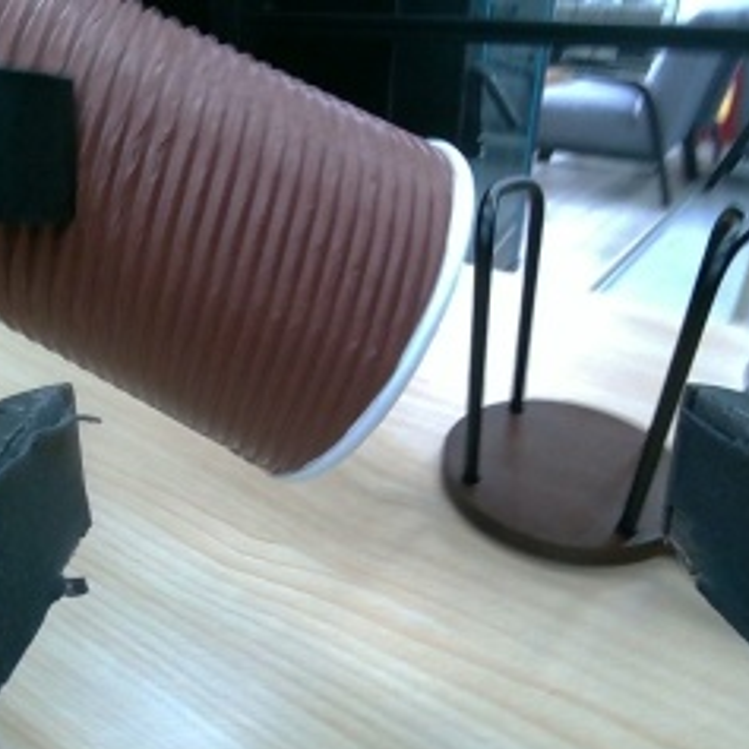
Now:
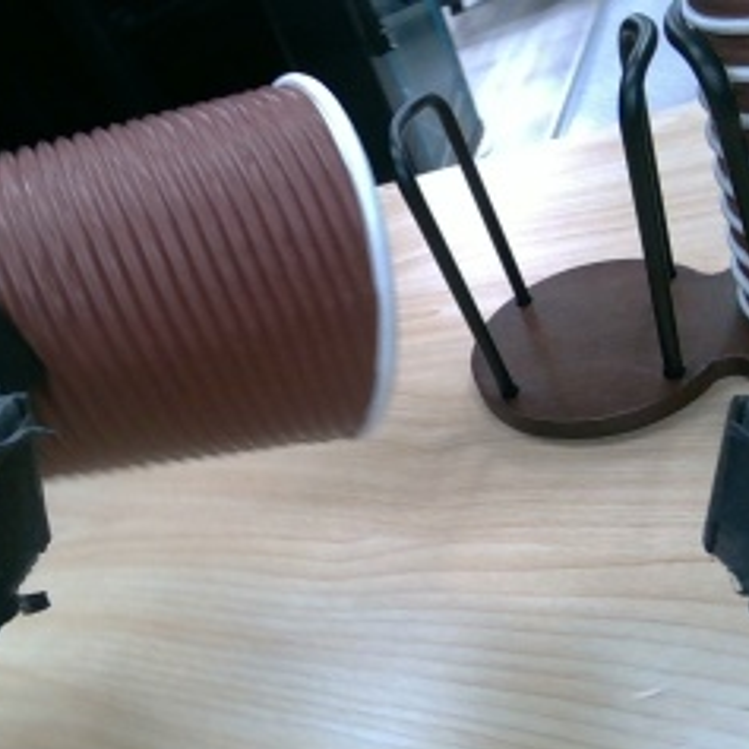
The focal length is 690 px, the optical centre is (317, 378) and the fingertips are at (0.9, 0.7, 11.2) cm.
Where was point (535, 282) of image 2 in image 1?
[533, 399]
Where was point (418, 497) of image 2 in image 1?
[343, 531]
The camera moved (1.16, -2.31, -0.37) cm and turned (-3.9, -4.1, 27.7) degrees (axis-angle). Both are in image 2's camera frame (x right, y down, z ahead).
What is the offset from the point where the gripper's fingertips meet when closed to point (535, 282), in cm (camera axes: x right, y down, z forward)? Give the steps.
Match in image 1: (533, 399)
Lens distortion: small
With the camera's turn undone = (533, 399) rotated by (3.9, 4.1, -27.7) degrees = (561, 236)
Shift in y = 236 − 282 = -46 px
Pixels from centre = 236 − 378 = -142 px
Depth = (focal length × move down − pixels from centre × move ahead) / shift = (690 × (-2.31) − (-142) × (-0.37)) / (-46) = (-1593.9 − 52.54) / (-46) = -1646.44 / (-46) = 35.8 cm
Right of the camera = (x − centre x) × depth / focal length = (535 − 317) × 35.8 / 690 = 11.3 cm
Down from the camera = (y − centre y) × depth / focal length = (282 − 378) × 35.8 / 690 = -5.0 cm
Offset = (right, down, depth) − fingertips = (11.3, -5.0, 35.8) − (0.9, 0.7, 11.2) = (10.4, -5.7, 24.6) cm
Would closing now pinch that exact spot? no
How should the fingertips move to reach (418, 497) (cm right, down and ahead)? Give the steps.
Match in image 1: (343, 531)
Lens distortion: small
With the camera's turn undone = (343, 531) rotated by (3.9, 4.1, -27.7) degrees = (447, 444)
Shift in y = 444 − 497 = -53 px
Pixels from centre = 444 − 378 = 66 px
Depth = (focal length × move down − pixels from centre × move ahead) / shift = (690 × (-2.31) − 66 × (-0.37)) / (-53) = (-1593.9 − (-24.42)) / (-53) = -1569.48 / (-53) = 29.6 cm
Right of the camera = (x − centre x) × depth / focal length = (418 − 317) × 29.6 / 690 = 4.3 cm
Down from the camera = (y − centre y) × depth / focal length = (497 − 378) × 29.6 / 690 = 5.1 cm
Offset = (right, down, depth) − fingertips = (4.3, 5.1, 29.6) − (0.9, 0.7, 11.2) = (3.4, 4.4, 18.4) cm
Would closing now pinch that exact spot? no
